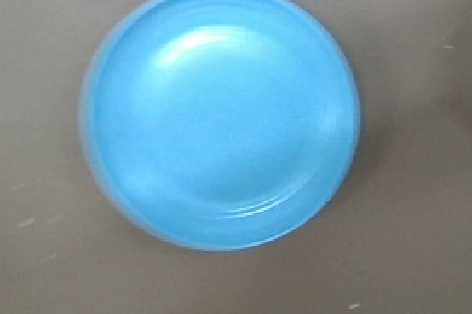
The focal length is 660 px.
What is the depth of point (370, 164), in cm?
50.9
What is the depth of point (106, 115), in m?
0.489
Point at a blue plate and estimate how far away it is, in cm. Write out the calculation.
Position in the image: (222, 120)
Endpoints: (80, 116), (358, 116)
Size in pixels = 358 − 80 = 278 px
Physical size ≈ 20.2 cm
Distance from the camera = focal length × physical size / size in pixels = 660 × 20.2 / 278 = 48.0 cm
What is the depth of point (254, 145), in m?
0.499
